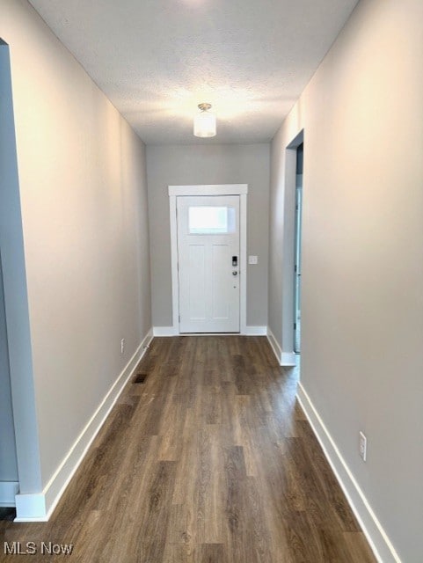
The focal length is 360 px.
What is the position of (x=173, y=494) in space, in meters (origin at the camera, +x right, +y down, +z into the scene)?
(-0.20, 1.12, 1.89)

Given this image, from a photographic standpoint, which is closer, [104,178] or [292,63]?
[292,63]

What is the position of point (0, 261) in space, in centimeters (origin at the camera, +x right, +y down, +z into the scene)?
(-94, -9, 161)

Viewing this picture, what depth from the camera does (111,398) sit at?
9.40 feet

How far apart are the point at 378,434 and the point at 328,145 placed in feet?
5.34

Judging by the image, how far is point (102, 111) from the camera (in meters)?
2.74

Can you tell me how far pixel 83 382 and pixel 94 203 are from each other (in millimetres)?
1219

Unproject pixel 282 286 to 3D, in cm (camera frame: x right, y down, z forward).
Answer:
(74, 5, 372)

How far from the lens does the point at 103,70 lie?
7.81 feet

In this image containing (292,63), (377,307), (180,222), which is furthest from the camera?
(180,222)

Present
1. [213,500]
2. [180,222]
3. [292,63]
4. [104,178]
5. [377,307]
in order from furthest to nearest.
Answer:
[180,222], [104,178], [292,63], [213,500], [377,307]

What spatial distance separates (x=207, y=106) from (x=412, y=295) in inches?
97.3

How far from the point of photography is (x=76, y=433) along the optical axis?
2182 mm

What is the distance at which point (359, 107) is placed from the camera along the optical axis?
1725 mm

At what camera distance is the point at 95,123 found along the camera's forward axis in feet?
8.46

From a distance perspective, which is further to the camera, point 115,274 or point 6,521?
point 115,274

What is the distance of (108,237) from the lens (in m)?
2.88

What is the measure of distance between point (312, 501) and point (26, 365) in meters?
1.56

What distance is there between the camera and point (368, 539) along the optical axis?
159 centimetres

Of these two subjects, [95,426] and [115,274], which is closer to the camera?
[95,426]

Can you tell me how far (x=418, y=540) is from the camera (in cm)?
123

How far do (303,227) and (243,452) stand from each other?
1.70 m

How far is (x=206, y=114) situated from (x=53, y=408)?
251 cm
